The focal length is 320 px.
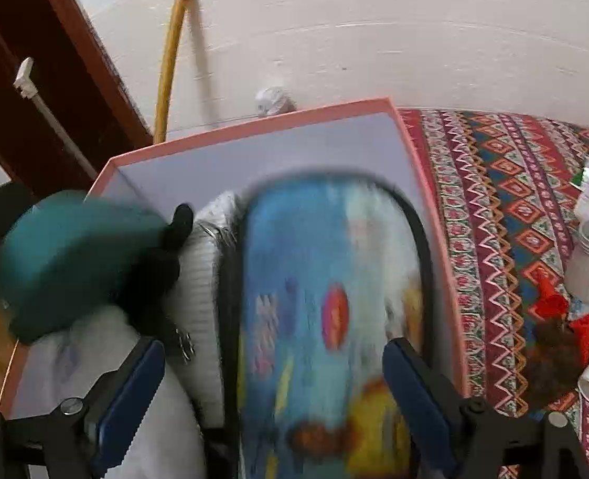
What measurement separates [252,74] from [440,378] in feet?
1.98

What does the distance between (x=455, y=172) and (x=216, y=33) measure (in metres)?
0.47

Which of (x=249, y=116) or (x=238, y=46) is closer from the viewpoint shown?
(x=238, y=46)

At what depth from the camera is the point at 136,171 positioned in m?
0.34

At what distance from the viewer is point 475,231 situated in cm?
28.6

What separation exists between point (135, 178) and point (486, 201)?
394 millimetres

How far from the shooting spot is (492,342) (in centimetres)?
21.5

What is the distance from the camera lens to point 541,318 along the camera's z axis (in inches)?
8.33

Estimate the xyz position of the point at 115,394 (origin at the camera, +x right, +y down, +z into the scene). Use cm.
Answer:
(-4.8, 4.2, 7.1)

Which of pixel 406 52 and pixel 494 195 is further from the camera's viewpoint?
pixel 406 52

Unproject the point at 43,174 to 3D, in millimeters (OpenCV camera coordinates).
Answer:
(-1135, -312, 1134)

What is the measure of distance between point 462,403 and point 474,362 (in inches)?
6.86

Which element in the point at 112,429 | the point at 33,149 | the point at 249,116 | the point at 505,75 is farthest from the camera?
the point at 33,149

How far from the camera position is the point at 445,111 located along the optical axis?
43.9cm

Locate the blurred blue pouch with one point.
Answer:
[327, 354]

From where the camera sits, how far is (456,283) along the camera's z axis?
0.845 ft

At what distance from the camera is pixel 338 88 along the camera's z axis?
54.8cm

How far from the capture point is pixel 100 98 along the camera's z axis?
67.0 cm
